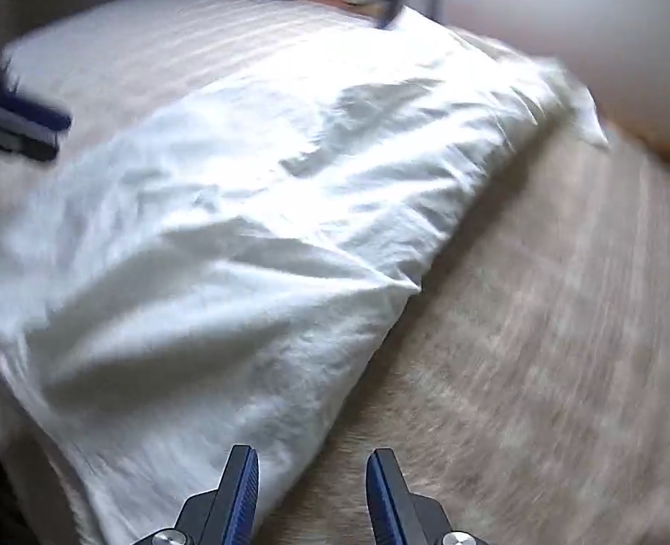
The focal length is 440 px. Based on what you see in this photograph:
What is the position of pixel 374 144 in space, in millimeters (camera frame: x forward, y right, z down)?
(245, 23, -72)

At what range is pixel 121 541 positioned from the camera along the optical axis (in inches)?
4.31

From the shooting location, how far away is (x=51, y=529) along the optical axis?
12.5cm

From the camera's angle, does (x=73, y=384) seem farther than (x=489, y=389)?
No

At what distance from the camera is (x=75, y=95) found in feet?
1.002

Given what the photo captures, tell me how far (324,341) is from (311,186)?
0.295 ft

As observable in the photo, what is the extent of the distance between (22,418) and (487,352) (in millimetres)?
199

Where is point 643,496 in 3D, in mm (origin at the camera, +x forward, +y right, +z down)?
(159, 154, 100)

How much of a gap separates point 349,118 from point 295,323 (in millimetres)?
146

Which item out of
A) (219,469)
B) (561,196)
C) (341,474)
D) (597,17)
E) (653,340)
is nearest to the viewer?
(219,469)

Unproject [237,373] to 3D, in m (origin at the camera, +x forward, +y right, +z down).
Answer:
(0.144, -0.032, 0.033)

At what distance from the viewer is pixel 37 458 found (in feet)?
0.426

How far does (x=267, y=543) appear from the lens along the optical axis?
133 mm

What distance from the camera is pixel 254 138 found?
0.242 m

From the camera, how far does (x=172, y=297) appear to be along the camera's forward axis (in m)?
0.156

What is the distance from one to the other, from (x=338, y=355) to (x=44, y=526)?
0.444ft

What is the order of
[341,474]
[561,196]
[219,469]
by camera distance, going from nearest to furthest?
[219,469]
[341,474]
[561,196]

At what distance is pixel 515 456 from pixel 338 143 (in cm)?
18.0

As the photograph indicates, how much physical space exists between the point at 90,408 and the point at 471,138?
0.234 metres

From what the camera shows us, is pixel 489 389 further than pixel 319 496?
Yes

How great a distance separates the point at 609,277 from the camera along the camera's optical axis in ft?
0.838

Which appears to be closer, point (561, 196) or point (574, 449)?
point (574, 449)

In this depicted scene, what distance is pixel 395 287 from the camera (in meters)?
0.173
